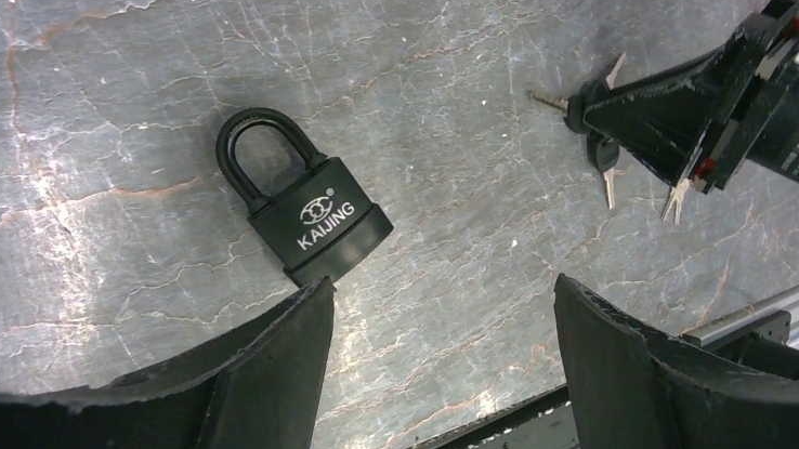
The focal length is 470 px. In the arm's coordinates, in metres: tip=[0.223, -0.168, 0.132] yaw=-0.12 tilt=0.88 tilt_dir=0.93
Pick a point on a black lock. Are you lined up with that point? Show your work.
Black lock: at (321, 224)
Going straight down, the gripper lands at: (347, 243)
Gap right in the picture: about -0.012 m
Gap up in the picture: about 0.010 m
Picture right, in the arm's axes = (cos(yaw), sin(yaw)) = (cos(-0.12), sin(-0.12)) = (0.993, -0.120)
Picture up, in the arm's axes = (-sin(yaw), cos(yaw)) = (0.120, 0.993)
Move = gap right * picture right + gap up * picture up = -0.012 * (0.993, -0.120) + 0.010 * (0.120, 0.993) = (-0.011, 0.011) m
Goal = tip + move = (0.223, -0.168) + (-0.011, 0.011) = (0.212, -0.157) m
Distance to move = sqrt((-0.011)^2 + 0.011^2) = 0.016 m
Lined up (within 0.02 m)? 0.016 < 0.02, so yes
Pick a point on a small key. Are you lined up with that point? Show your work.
Small key: at (675, 202)
Going straight down, the gripper lands at: (347, 243)
Gap right in the picture: about 0.309 m
Gap up in the picture: about 0.001 m
Picture right, in the arm's axes = (cos(yaw), sin(yaw)) = (cos(-0.12), sin(-0.12)) = (0.993, -0.120)
Picture up, in the arm's axes = (-sin(yaw), cos(yaw)) = (0.120, 0.993)
Move = gap right * picture right + gap up * picture up = 0.309 * (0.993, -0.120) + 0.001 * (0.120, 0.993) = (0.307, -0.036) m
Goal = tip + move = (0.223, -0.168) + (0.307, -0.036) = (0.530, -0.204) m
Distance to move = sqrt(0.307^2 + (-0.036)^2) = 0.309 m
Lined up (within 0.02 m)? 0.309 >= 0.02, so no
